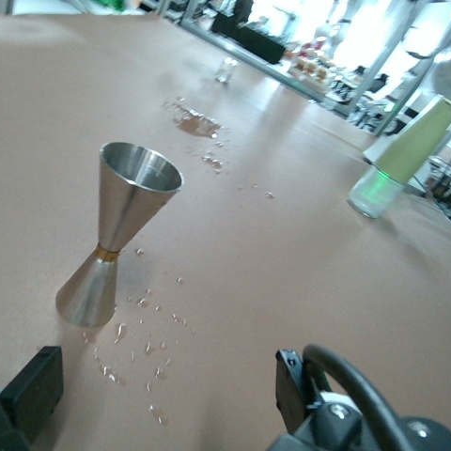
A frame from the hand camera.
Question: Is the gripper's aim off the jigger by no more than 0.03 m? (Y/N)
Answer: N

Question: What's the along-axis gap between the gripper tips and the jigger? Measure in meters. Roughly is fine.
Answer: 0.03

